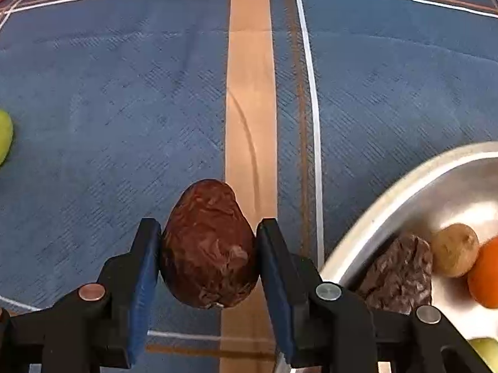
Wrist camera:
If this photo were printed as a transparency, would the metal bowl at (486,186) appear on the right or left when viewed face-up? right
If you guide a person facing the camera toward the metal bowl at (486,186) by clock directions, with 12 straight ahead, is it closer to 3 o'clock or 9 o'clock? 9 o'clock
